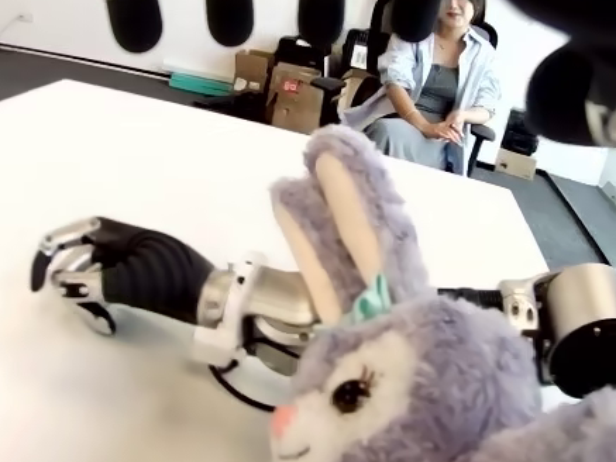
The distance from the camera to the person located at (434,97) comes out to 183 cm.
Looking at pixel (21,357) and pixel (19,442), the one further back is pixel (21,357).
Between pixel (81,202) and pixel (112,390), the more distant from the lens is pixel (81,202).
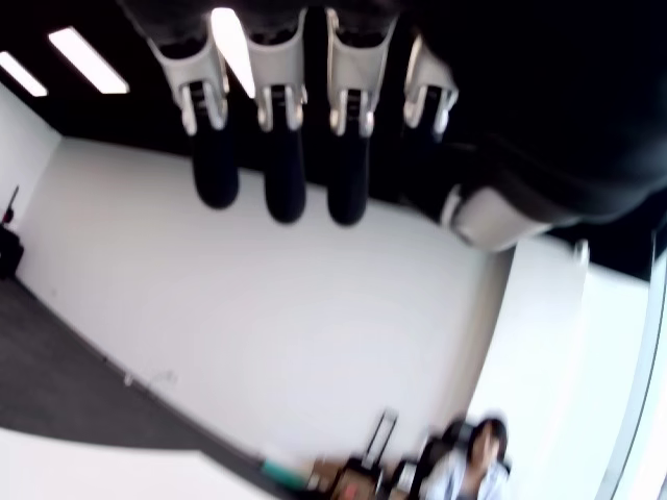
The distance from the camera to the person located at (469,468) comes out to 157 cm.
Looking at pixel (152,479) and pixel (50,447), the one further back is pixel (152,479).
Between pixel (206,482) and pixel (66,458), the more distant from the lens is pixel (206,482).
